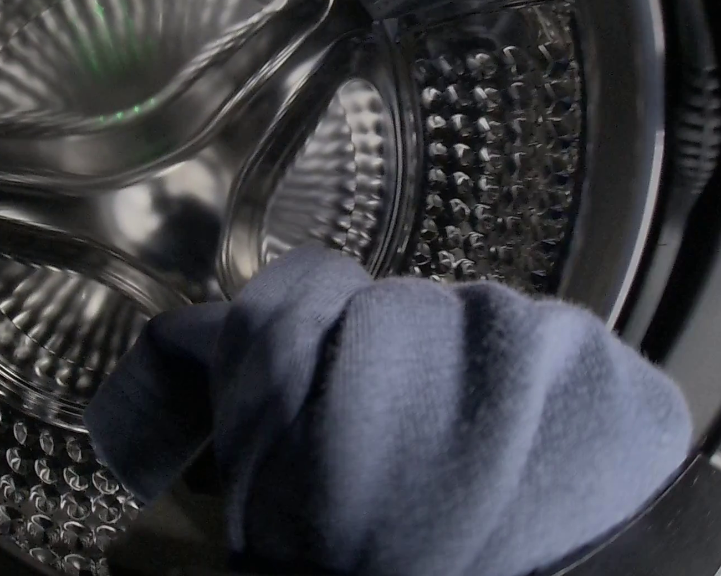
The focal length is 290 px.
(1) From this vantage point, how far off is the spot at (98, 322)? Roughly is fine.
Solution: 7 in.
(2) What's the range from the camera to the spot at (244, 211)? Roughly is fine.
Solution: 8 in.
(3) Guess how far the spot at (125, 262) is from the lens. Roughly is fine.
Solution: 7 in.
